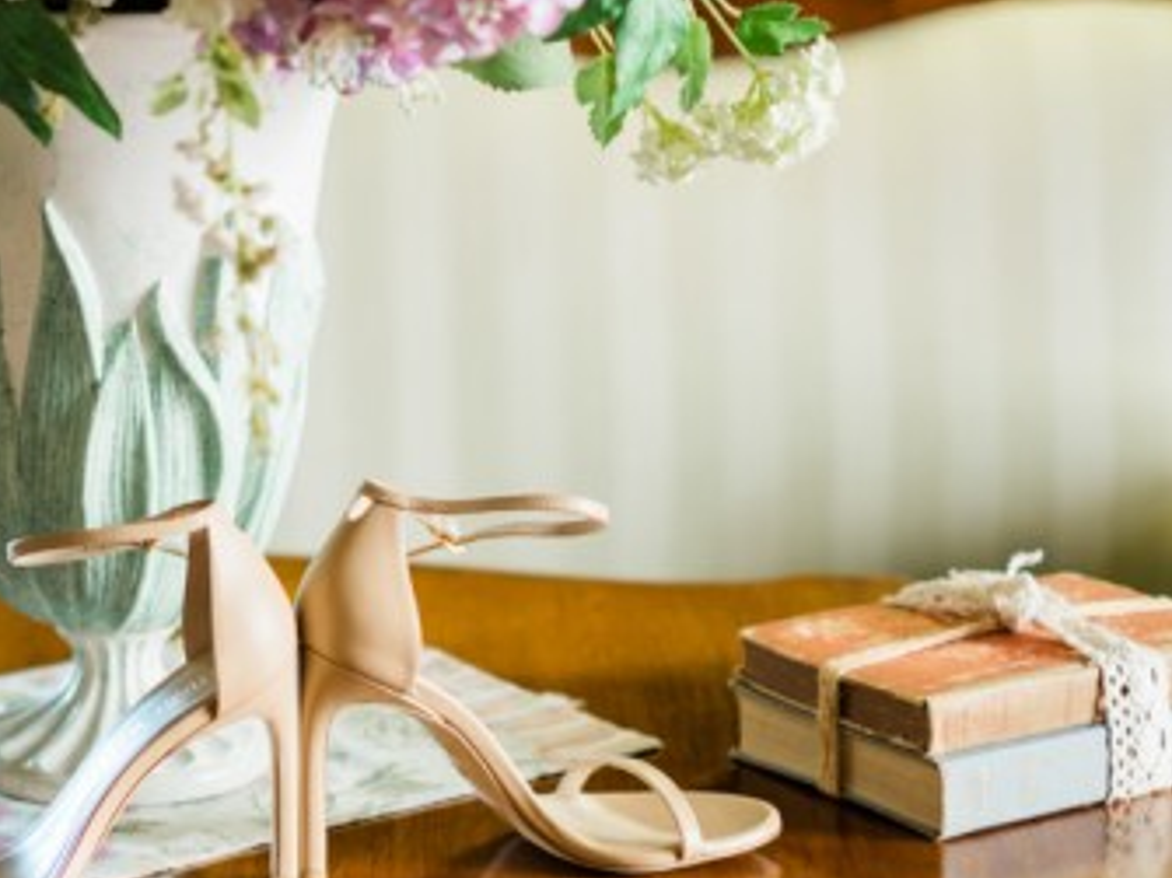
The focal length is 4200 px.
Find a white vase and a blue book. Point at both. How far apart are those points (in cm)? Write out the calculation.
White vase: pixel (103, 369), depth ≈ 175.3 cm
Blue book: pixel (928, 778), depth ≈ 175.9 cm
Offset in the image plane ≈ 38.6 cm
Depth offset = 175.9 - 175.3 = 0.6 cm
Straight-line distance = √(offset in the image plane² + depth offset²) = √(38.6² + 0.6²) = 38.6 cm
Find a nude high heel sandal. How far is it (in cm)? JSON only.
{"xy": [117, 760], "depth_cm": 167.3}
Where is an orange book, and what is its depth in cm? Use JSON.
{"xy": [949, 673], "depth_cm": 178.8}
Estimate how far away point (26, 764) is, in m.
1.861
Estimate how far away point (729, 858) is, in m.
1.745
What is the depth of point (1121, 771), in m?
1.800
